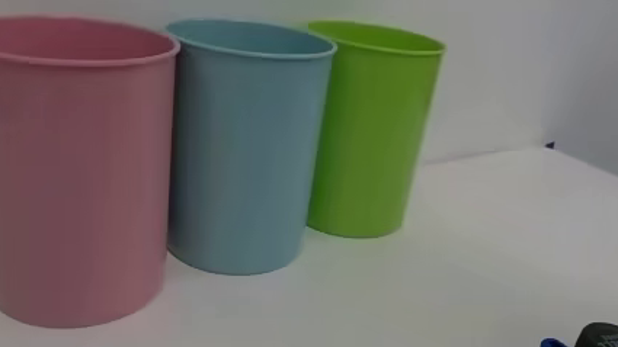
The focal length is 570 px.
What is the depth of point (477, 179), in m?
0.897
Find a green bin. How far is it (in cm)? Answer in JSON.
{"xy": [378, 99], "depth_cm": 59.6}
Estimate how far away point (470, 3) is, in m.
0.809
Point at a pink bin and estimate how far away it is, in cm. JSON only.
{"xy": [77, 144], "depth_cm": 40.1}
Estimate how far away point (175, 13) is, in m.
0.575
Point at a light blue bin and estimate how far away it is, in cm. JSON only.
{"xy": [247, 121], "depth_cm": 49.9}
